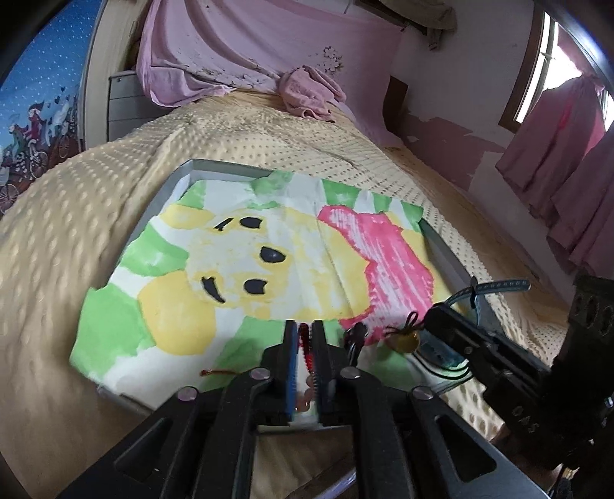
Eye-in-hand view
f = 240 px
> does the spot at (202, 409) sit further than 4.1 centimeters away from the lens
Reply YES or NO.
YES
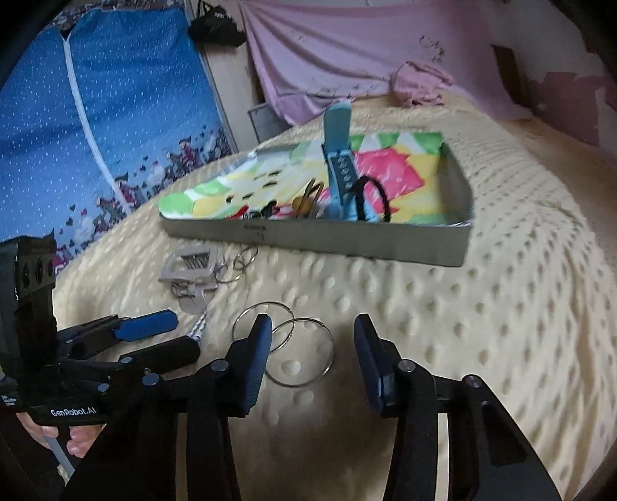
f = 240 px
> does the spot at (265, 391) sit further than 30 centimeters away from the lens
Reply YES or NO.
NO
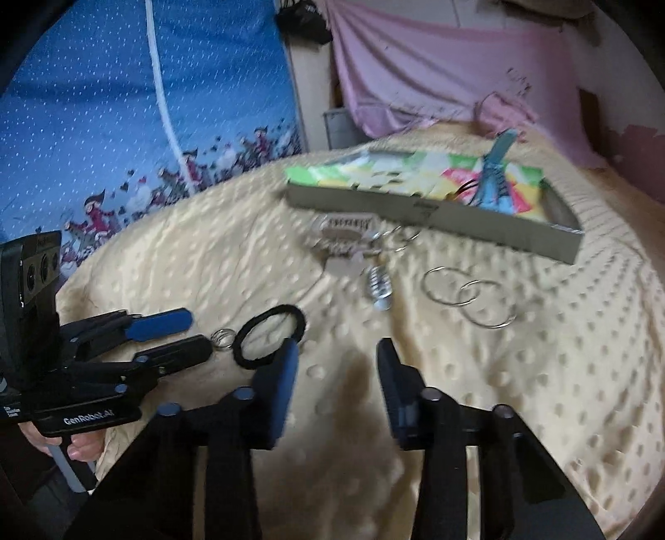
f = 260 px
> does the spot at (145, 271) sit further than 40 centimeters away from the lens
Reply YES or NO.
NO
